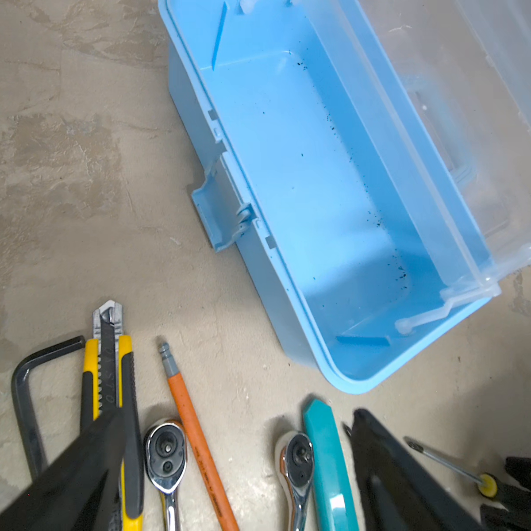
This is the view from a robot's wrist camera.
(1) My fingers vs the toolbox near (425, 142): how far apart, left to right in inches?
Solution: 5.6 to the right
(2) How far does the TCP still need to travel forward to reach the level of the toolbox near (425, 142) in inches? Number only.
Solution: 6.6
(3) Up or down, going by the wrist camera, to point the end effector at the toolbox near (425, 142)?
Solution: up
